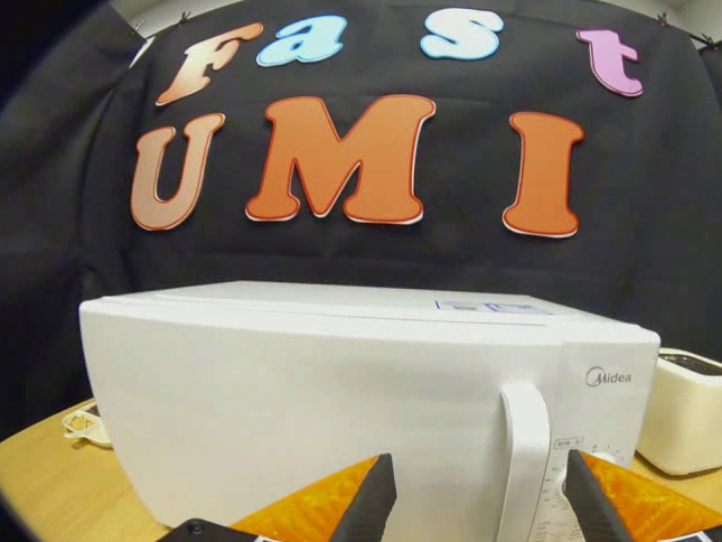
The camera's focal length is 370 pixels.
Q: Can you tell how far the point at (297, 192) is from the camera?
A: approx. 725 mm
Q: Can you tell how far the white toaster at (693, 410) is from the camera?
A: approx. 243 mm
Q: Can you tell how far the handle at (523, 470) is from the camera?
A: approx. 143 mm
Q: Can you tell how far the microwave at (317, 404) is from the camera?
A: approx. 186 mm
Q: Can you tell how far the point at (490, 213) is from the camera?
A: approx. 660 mm
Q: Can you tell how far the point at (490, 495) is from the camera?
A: approx. 169 mm
